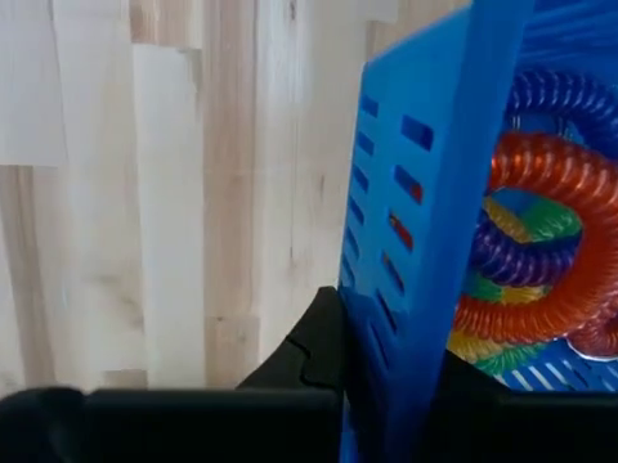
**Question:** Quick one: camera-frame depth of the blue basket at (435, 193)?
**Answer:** 5.7 centimetres.

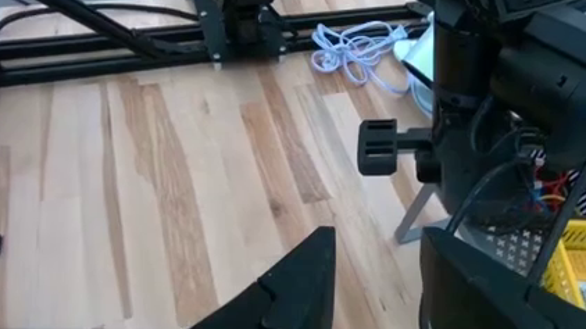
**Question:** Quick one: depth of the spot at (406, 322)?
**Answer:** 51.3 centimetres.

